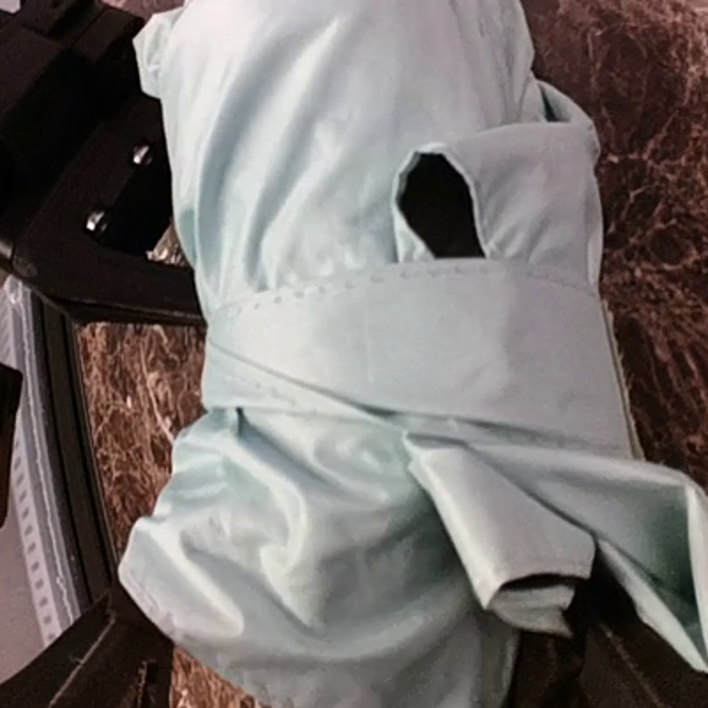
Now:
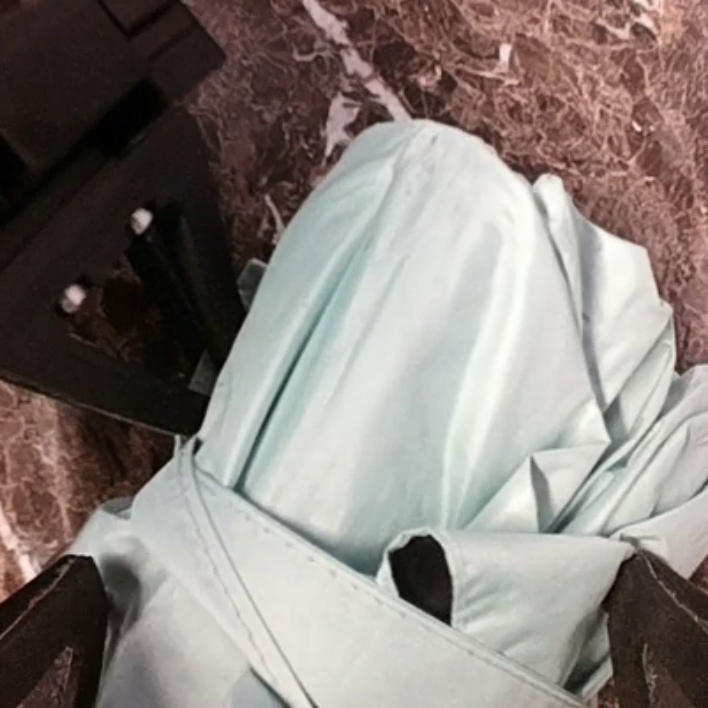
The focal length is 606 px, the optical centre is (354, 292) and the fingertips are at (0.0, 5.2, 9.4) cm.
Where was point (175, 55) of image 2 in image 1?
[93, 33]
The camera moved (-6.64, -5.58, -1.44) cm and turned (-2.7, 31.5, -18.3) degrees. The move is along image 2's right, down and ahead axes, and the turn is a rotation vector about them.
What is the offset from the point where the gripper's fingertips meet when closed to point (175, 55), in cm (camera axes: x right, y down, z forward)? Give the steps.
Same point in image 1: (93, 33)
Lens distortion: noticeable, but triangulation still works here
With the camera's turn undone = (93, 33) rotated by (2.7, -31.5, 18.3) degrees = (-321, -325)
Disparity in x = -321 − 175 = -496 px
Pixels from centre = -321 − 354 = -675 px
Depth = (focal length × move right − pixels from centre × move ahead) ÷ disparity = (606 × (-6.64) − (-675) × (-1.44)) ÷ (-496) = (-4023.84 − 972) ÷ (-496) = -4995.84 ÷ (-496) = 10.1 cm
Right of the camera ≈ -3.2 cm
Down from the camera ≈ -4.3 cm
Offset = (right, down, depth) − fingertips = (-3.2, -4.3, 10.1) − (0.0, 5.2, 9.4) = (-3.2, -9.5, 0.7) cm
Is that point where the fingertips would close? no
